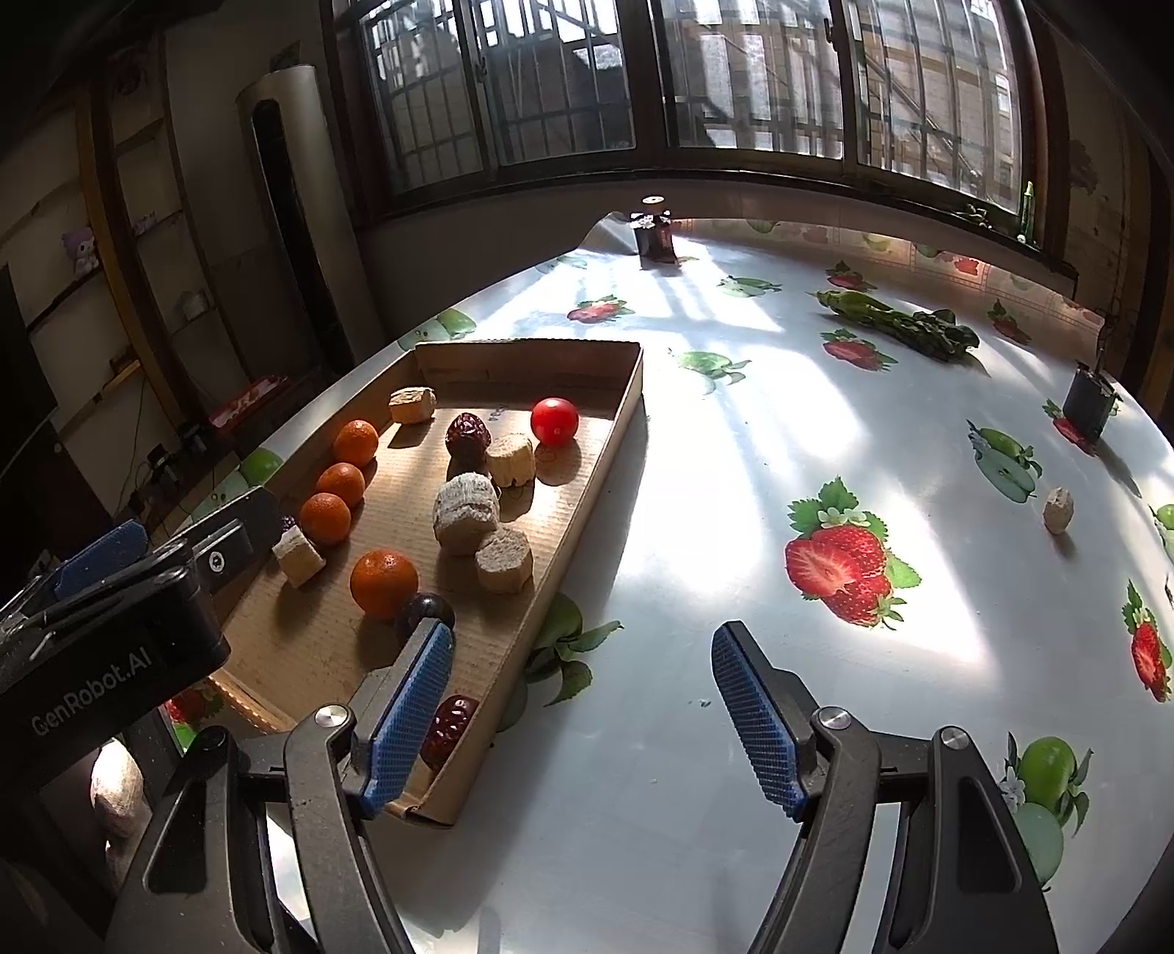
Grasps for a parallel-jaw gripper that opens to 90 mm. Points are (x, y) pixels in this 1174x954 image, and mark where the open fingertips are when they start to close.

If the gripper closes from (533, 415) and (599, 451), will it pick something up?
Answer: Yes

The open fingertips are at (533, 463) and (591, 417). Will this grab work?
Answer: No

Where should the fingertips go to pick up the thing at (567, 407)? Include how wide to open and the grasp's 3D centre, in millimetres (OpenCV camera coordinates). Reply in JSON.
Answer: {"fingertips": [[526, 435], [588, 437]], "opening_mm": 40, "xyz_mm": [-14, -44, 278]}

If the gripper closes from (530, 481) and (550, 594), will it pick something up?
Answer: No

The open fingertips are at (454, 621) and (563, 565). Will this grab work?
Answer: No

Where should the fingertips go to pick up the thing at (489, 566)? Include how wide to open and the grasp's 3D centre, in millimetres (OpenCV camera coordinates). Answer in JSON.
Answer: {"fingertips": [[432, 575], [532, 522]], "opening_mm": 56, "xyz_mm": [-48, 20, 216]}

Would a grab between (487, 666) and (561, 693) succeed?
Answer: Yes

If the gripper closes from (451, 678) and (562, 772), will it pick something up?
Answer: Yes

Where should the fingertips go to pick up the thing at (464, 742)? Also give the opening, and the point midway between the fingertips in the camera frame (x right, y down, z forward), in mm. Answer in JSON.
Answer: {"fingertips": [[503, 643], [566, 670]], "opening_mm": 29, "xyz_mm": [-18, 59, 171]}

